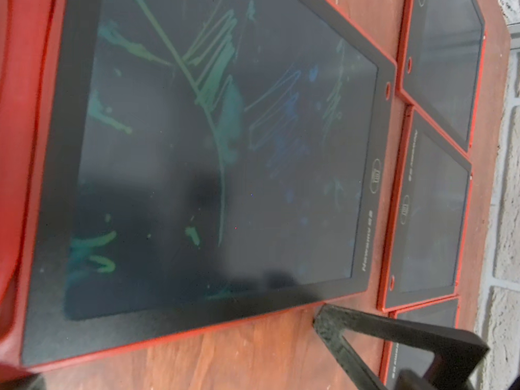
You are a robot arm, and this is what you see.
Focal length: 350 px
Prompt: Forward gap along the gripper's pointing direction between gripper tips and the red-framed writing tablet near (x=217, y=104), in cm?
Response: 6.0 centimetres.

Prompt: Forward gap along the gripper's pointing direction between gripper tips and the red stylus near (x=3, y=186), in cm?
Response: 0.8 centimetres.

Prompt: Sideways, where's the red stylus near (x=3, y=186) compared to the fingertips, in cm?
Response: 4.9 centimetres to the left, more or less.

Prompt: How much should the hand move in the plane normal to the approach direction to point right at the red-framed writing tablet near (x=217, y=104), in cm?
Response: Shift 0.2 centimetres to the left and 5.5 centimetres up.

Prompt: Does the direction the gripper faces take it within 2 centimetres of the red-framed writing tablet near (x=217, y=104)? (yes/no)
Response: no

